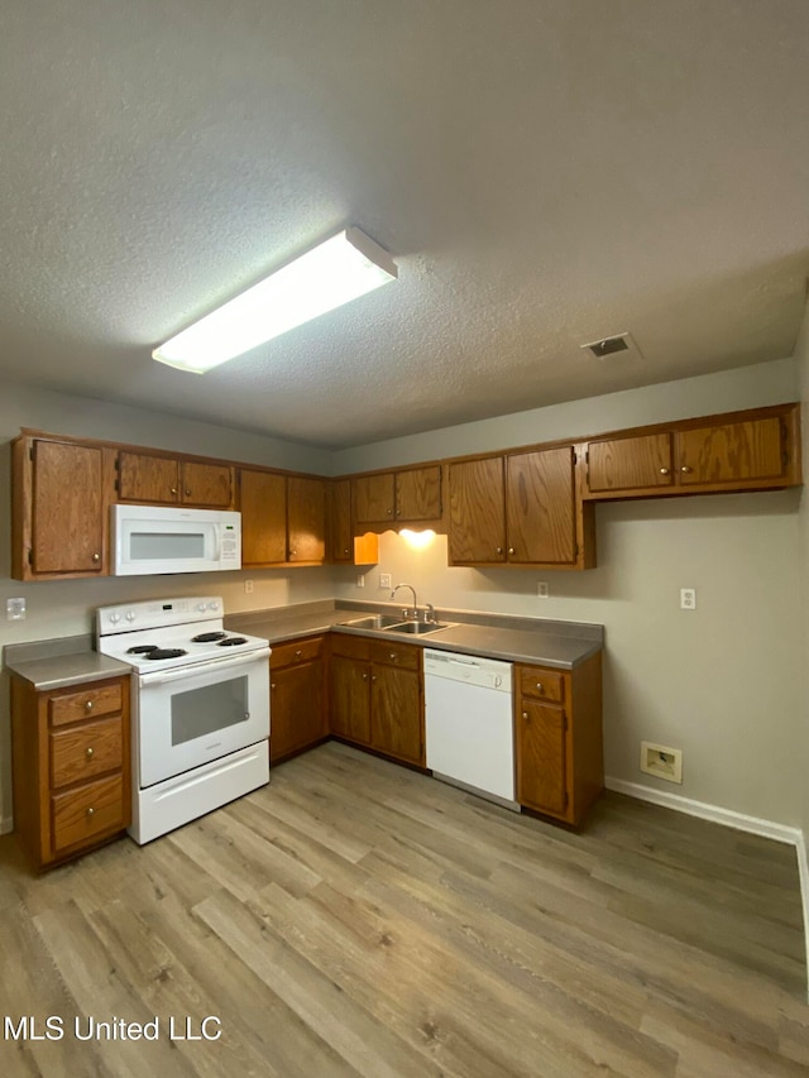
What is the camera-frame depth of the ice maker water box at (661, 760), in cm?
259.8
